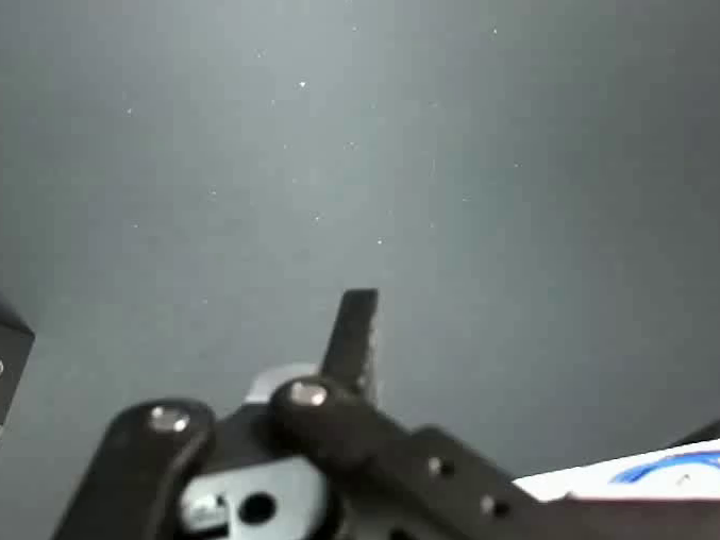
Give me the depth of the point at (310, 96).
58.0cm.
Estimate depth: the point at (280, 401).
11.6cm.
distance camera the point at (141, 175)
60.4cm.
